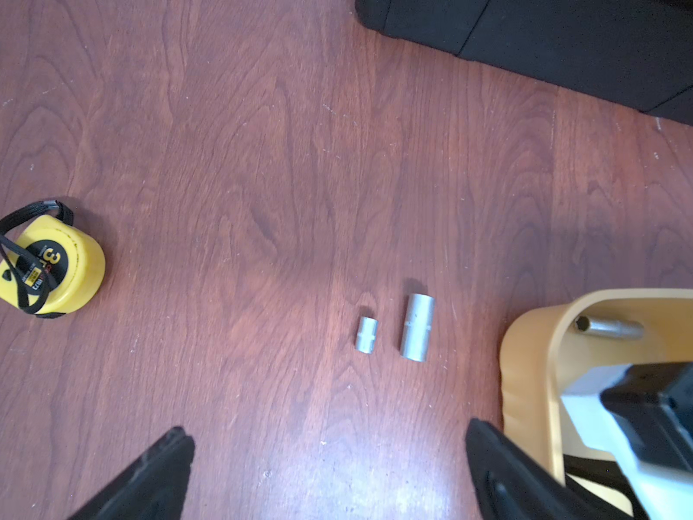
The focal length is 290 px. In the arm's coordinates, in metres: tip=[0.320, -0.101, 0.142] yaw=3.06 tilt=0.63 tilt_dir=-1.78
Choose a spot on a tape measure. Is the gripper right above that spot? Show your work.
Tape measure: pixel (45, 266)
Going straight down, the gripper lands at: (317, 364)
Offset right in the image ≈ -0.178 m
Offset up in the image ≈ 0.065 m
Image right, in the arm's axes = (cos(yaw), sin(yaw)) = (cos(3.06), sin(3.06)) = (-0.997, 0.082)
Image up, in the arm's axes = (-sin(yaw), cos(yaw)) = (-0.082, -0.997)
Move = offset right × image right + offset up × image up = -0.178 × (-0.997, 0.082) + 0.065 × (-0.082, -0.997) = (0.172, -0.079) m
New position = tip + move = (0.320, -0.101) + (0.172, -0.079) = (0.492, -0.180) m
Distance to move = √(0.172² + (-0.079)²) = 0.189 m
Lined up (within 0.02 m)? 0.189 ≥ 0.02, so no
